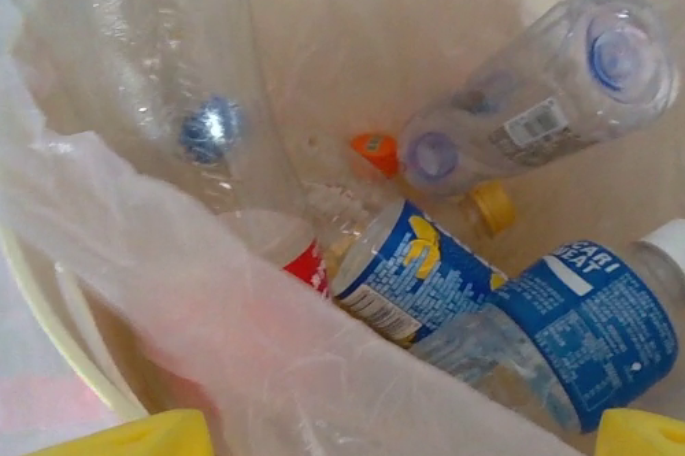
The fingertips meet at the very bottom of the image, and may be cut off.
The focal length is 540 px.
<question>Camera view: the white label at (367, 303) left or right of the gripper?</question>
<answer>left</answer>
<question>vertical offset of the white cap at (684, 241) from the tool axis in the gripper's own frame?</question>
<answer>down 23mm</answer>
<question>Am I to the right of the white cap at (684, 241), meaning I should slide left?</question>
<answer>no</answer>
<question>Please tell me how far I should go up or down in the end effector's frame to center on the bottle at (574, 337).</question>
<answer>down 42mm</answer>
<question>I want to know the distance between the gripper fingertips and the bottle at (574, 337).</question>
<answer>~112mm</answer>
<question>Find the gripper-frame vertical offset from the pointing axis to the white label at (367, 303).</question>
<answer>down 56mm</answer>
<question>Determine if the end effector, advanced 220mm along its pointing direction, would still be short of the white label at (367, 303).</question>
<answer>no</answer>
